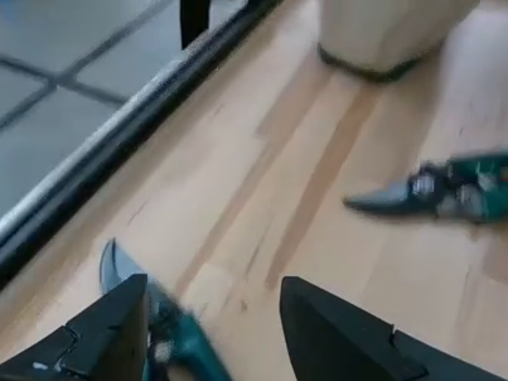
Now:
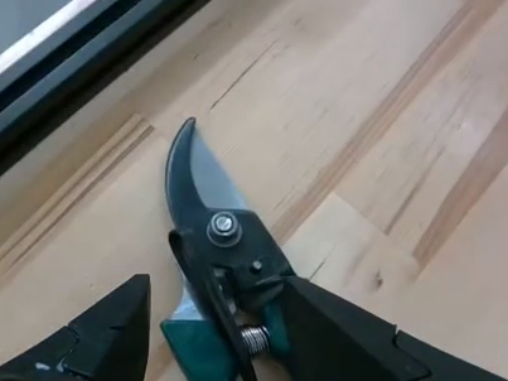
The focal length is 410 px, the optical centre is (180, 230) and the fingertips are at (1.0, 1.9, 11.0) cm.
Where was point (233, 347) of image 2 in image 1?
[150, 361]
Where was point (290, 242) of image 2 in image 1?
[185, 296]
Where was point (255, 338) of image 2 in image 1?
[164, 352]
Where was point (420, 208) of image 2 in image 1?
[263, 259]
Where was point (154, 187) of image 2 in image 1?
[94, 278]
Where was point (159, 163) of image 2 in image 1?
[96, 264]
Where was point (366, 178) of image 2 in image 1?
[225, 249]
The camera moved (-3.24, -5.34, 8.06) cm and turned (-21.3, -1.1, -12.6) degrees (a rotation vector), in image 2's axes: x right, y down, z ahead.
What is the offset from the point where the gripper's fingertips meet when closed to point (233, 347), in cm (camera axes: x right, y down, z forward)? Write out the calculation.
In image 1: (150, 361)
Lens distortion: small
With the camera's turn undone = (150, 361) rotated by (21.3, 1.1, 12.6) degrees = (149, 197)
Disparity in y = 197 - 347 = -150 px
Pixels from centre = 197 - 230 = -33 px
Depth = (focal length * move down - pixels from centre * move ahead) / disparity = (410 * (-5.34) - (-33) * 8.06) / (-150) = (-2189.4 - (-265.98)) / (-150) = -1923.42 / (-150) = 12.8 cm
Right of the camera = (x - centre x) * depth / focal length = (233 - 180) * 12.8 / 410 = 1.7 cm
Down from the camera = (y - centre y) * depth / focal length = (347 - 230) * 12.8 / 410 = 3.7 cm
Offset = (right, down, depth) - fingertips = (1.7, 3.7, 12.8) - (1.0, 1.9, 11.0) = (0.7, 1.8, 1.8) cm
Would closing now pinch that exact spot? no
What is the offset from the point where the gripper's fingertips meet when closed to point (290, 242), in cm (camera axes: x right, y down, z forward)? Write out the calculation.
In image 1: (185, 296)
Lens distortion: small
With the camera's turn undone = (185, 296) rotated by (21.3, 1.1, 12.6) degrees = (195, 143)
Disparity in y = 143 - 242 = -99 px
Pixels from centre = 143 - 230 = -87 px
Depth = (focal length * move down - pixels from centre * move ahead) / disparity = (410 * (-5.34) - (-87) * 8.06) / (-99) = (-2189.4 - (-701.22)) / (-99) = -1488.18 / (-99) = 15.0 cm
Right of the camera = (x - centre x) * depth / focal length = (290 - 180) * 15.0 / 410 = 4.0 cm
Down from the camera = (y - centre y) * depth / focal length = (242 - 230) * 15.0 / 410 = 0.4 cm
Offset = (right, down, depth) - fingertips = (4.0, 0.4, 15.0) - (1.0, 1.9, 11.0) = (3.0, -1.5, 4.0) cm
Would closing now pinch that exact spot? no
